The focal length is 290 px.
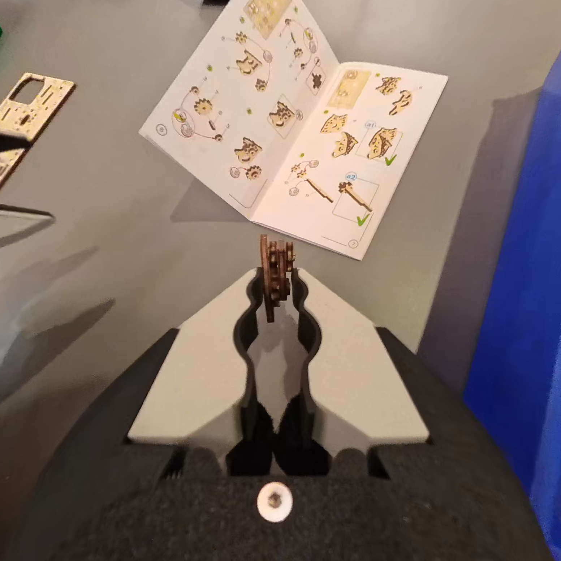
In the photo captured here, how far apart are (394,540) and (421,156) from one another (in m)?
0.232

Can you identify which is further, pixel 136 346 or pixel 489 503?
pixel 136 346

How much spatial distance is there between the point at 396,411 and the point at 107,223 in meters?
0.278

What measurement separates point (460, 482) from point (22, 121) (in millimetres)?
488

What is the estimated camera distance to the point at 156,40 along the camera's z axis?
34.5 centimetres

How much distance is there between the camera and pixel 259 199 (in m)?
0.230

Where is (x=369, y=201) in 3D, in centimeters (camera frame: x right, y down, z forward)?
(6.2, -5.5, 21.0)

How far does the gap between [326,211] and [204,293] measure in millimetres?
107

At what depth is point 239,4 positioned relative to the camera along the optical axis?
0.212m

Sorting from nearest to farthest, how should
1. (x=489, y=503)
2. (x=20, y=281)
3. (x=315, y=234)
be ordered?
(x=489, y=503) < (x=315, y=234) < (x=20, y=281)

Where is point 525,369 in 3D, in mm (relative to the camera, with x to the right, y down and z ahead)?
(75, 28, 87)

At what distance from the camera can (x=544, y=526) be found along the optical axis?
2.28 inches

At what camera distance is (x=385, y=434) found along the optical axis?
0.202 ft

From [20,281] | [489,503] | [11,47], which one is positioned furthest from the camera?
[11,47]

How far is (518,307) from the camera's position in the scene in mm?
112

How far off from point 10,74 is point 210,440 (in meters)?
0.555

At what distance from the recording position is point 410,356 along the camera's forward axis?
0.083 m

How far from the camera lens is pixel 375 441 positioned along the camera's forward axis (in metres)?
0.060

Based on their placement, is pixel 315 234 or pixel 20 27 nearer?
pixel 315 234

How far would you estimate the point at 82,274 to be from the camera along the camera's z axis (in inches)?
9.73

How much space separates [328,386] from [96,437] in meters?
0.054

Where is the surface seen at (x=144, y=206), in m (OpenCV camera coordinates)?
(-0.119, -0.063, 0.260)
